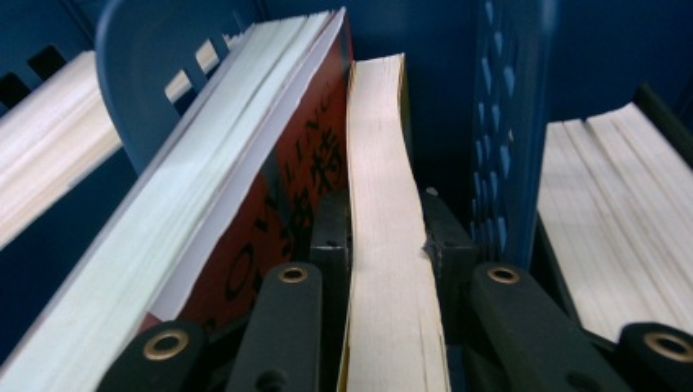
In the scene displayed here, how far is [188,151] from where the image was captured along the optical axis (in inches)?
3.32

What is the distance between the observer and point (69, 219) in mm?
87

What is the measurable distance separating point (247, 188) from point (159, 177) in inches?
0.91

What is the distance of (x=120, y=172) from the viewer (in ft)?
0.314

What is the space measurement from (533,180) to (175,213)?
69mm

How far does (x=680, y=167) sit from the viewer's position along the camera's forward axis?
9.2 centimetres

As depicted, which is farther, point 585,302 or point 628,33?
point 628,33

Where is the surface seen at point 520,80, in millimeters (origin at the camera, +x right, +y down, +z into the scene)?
(34, -22, 68)

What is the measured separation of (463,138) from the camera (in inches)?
6.58

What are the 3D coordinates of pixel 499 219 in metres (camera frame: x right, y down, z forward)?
(0.042, 0.006, 0.096)

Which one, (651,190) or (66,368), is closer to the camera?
(66,368)

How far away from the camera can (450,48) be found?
0.449ft

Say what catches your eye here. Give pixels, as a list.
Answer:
- red cover (286,188)

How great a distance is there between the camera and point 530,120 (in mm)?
61

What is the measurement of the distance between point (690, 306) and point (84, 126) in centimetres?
15.7

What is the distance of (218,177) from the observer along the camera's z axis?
0.251 ft

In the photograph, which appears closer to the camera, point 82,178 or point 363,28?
point 82,178

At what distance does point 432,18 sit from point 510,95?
0.067m
